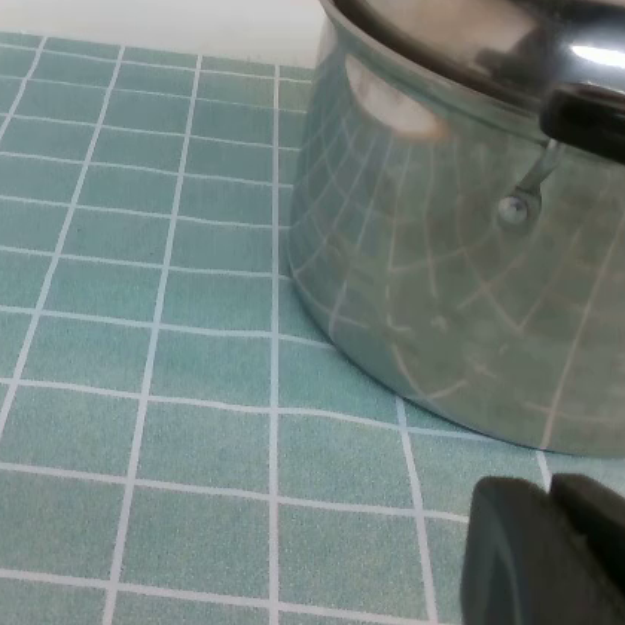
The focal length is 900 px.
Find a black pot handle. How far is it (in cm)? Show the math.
Position in the image: (622, 128)
Endpoints: (602, 155), (621, 92)
Apparent span = sqrt((621 - 602)**2 + (155 - 92)**2) = 66 px
Physical span ~ 1.1 cm
Distance = focal length * physical span / apparent span = 900 * 1.1 / 66 = 15.0 cm
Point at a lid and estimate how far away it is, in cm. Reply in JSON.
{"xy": [517, 21], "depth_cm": 20.4}
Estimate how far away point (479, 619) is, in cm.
10.6
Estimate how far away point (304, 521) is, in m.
0.235
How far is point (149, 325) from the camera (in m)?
0.288
